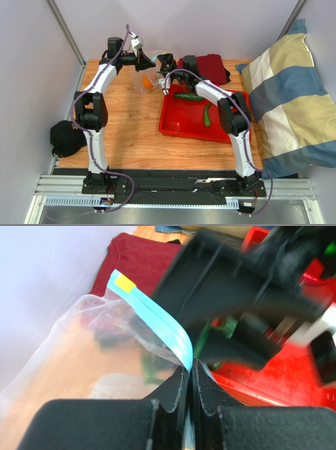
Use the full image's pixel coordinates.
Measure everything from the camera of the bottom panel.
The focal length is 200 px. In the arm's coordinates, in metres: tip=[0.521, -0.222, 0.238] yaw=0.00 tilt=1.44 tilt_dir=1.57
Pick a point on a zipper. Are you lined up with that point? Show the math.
Zipper: at (163, 324)
Going straight down, the gripper lands at: (190, 365)
Offset right in the image: about -0.019 m
Offset up in the image: about 0.012 m
Image right, in the arm's axes = (cos(yaw), sin(yaw)) = (cos(0.00), sin(0.00)) = (1.000, 0.000)
Image up, in the arm's axes = (-sin(yaw), cos(yaw)) = (0.000, 1.000)
Move = offset right * image right + offset up * image up = -0.019 * (1.000, 0.000) + 0.012 * (0.000, 1.000) = (-0.019, 0.012) m
Goal = tip + move = (0.521, -0.222) + (-0.019, 0.012) = (0.502, -0.210) m
Length of the move = sqrt((-0.019)^2 + 0.012^2) = 0.022 m
Lined up (within 0.02 m)? 0.022 >= 0.02, so no
